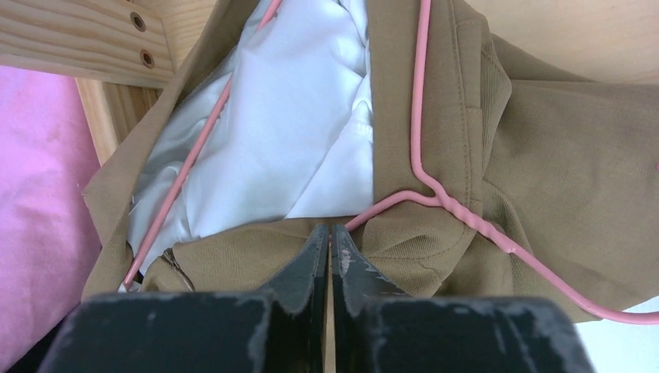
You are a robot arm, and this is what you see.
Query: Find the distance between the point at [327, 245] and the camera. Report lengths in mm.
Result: 114 mm
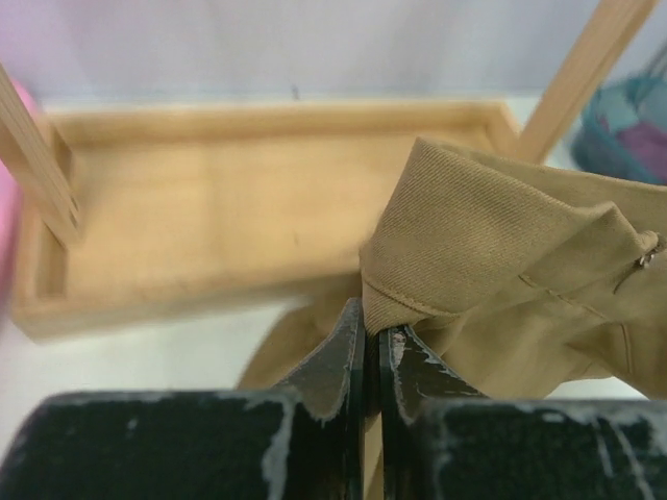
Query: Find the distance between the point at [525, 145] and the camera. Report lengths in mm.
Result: 546 mm
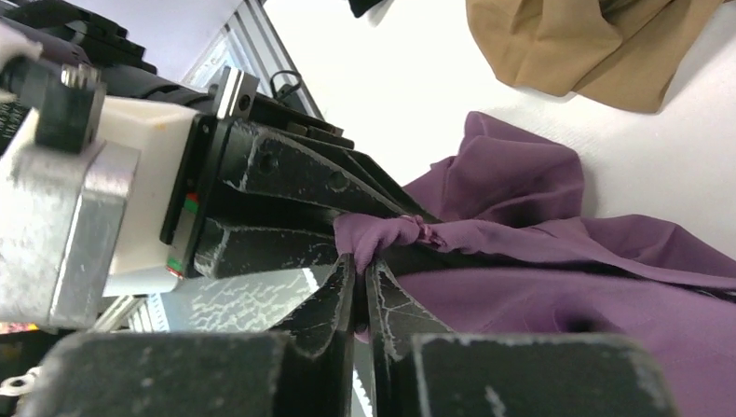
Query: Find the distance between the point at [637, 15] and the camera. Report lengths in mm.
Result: 333 mm
